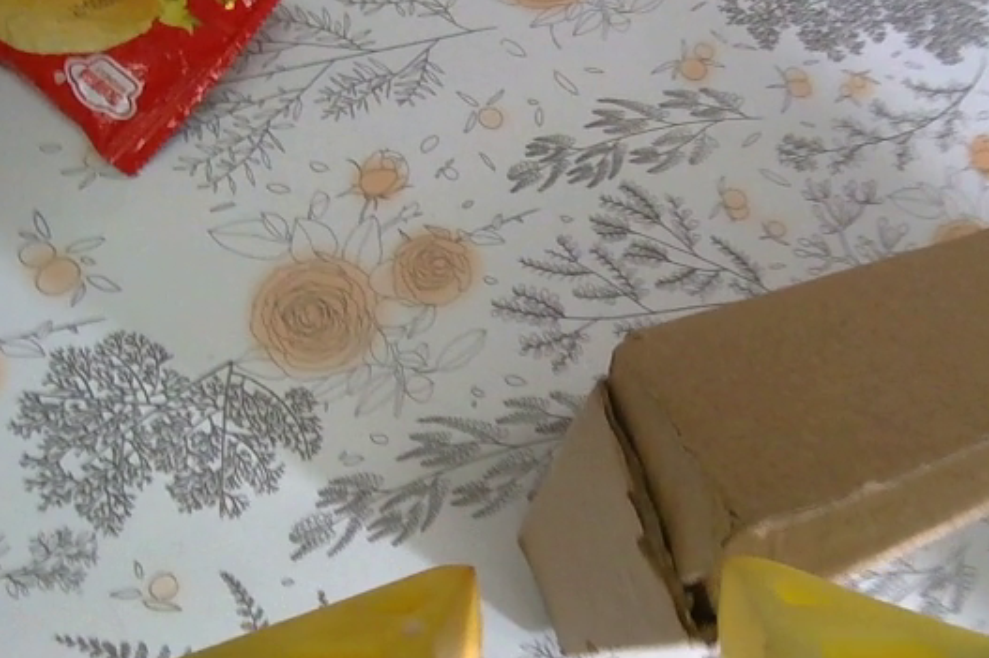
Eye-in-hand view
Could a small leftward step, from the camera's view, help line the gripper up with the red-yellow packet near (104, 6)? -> yes
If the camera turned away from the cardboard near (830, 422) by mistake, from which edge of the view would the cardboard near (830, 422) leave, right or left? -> right
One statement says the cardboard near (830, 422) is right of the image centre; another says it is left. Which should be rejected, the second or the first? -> the second
